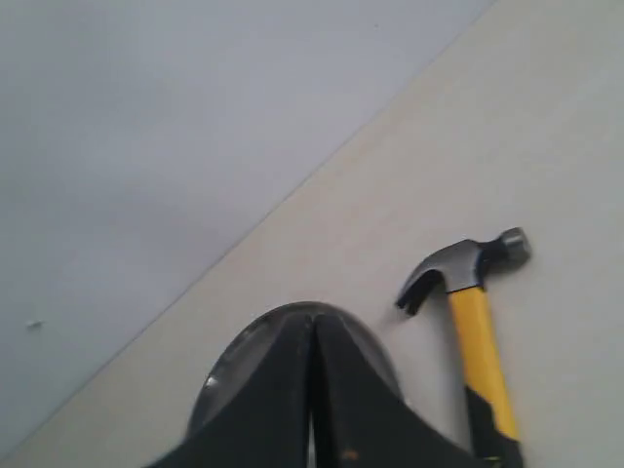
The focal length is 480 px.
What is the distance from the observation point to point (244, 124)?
527 millimetres

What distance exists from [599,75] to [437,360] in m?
0.267

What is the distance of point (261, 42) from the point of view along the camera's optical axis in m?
0.476

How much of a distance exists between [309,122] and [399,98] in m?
0.107

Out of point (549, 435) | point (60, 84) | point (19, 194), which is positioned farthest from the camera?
point (19, 194)

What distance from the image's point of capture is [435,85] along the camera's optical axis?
52.5 cm

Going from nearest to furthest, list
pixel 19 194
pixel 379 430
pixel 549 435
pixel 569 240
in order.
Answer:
pixel 379 430 < pixel 549 435 < pixel 569 240 < pixel 19 194

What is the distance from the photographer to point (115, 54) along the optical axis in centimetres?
44.0

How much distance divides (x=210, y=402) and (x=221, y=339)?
0.079 metres

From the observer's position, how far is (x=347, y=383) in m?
0.084

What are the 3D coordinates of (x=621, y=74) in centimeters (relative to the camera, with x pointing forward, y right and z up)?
(38.6, 24.8, 11.3)

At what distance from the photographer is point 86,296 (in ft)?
2.039

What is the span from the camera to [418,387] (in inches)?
14.80

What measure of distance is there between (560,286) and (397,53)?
0.308 metres

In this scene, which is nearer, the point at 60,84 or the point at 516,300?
the point at 516,300

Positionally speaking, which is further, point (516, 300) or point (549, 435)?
point (516, 300)

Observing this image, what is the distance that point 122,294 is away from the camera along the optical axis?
63.8 cm

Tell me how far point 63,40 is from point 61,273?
290 mm

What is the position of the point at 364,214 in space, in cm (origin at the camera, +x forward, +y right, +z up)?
(50.6, 5.7, 0.2)

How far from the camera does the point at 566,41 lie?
0.437 metres

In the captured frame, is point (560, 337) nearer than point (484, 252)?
Yes

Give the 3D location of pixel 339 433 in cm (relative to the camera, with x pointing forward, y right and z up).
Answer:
(6.9, 0.4, -3.1)

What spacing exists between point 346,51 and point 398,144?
0.113 m
